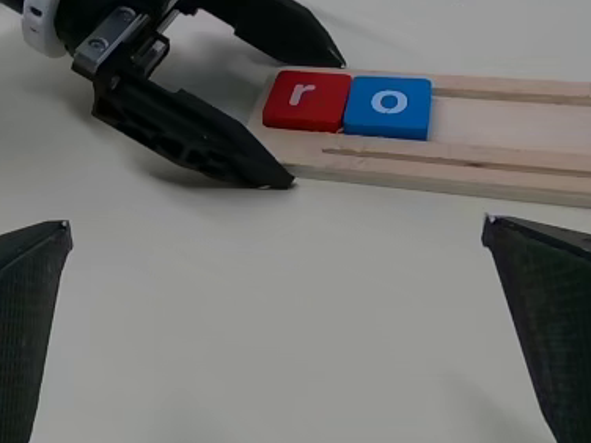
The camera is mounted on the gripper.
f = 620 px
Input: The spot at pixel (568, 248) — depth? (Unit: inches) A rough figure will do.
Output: 3 inches
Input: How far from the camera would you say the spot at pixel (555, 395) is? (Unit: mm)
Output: 90 millimeters
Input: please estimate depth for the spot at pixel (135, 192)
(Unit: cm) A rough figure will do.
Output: 24 centimeters
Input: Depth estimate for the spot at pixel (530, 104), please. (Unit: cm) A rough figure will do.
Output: 25 centimeters
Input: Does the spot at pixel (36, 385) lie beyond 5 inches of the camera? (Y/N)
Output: N
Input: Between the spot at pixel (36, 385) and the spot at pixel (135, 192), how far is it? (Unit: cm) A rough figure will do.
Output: 16 centimeters
